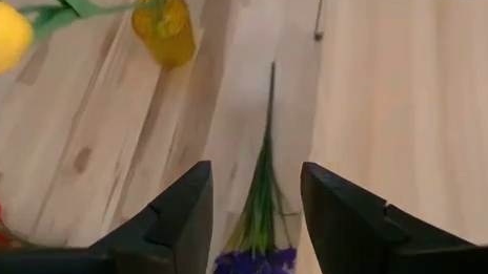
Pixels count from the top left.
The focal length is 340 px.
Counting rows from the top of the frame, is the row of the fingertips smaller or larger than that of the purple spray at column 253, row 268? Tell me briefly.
The row number is smaller for the fingertips.
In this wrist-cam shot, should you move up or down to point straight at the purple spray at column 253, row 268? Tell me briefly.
Down from the camera's view.
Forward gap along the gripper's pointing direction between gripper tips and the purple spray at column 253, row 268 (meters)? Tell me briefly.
Around 0.157m to go.
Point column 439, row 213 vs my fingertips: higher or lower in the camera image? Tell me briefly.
Point column 439, row 213 is lower in the camera image.
